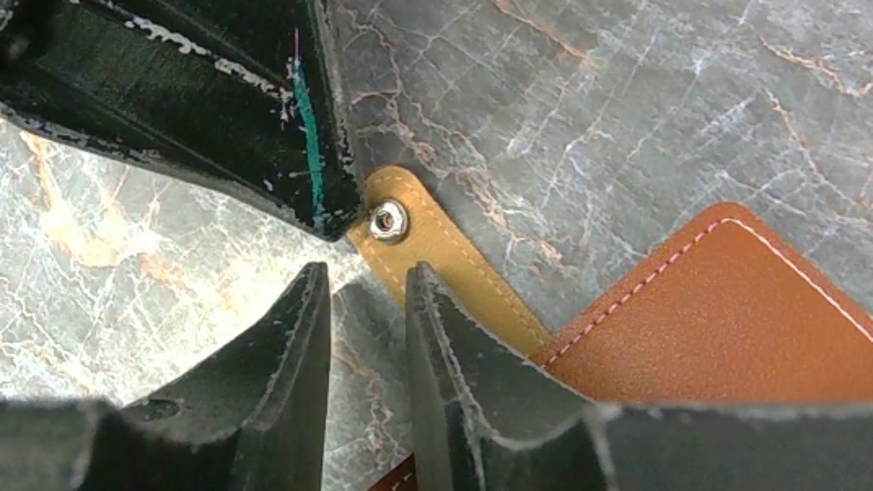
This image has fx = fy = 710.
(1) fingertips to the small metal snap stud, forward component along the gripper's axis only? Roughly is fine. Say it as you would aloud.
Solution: twelve millimetres
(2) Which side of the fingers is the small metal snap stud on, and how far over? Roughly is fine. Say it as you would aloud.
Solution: right: five millimetres
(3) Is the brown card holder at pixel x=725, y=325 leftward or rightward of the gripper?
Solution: right
